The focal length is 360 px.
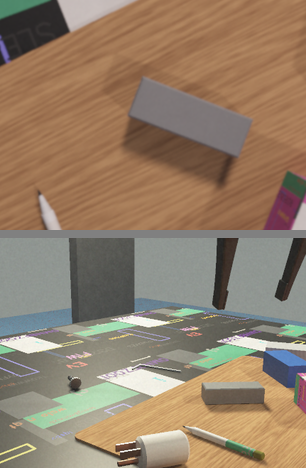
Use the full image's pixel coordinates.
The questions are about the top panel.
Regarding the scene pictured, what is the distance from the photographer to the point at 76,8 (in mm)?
226

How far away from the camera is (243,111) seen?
0.222 meters

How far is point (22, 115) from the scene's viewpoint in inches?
8.92

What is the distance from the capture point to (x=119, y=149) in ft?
0.739

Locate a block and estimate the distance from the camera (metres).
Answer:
(189,117), 0.204 metres

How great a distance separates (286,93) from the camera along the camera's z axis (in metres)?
0.221

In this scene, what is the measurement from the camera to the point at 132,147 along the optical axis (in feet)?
0.738
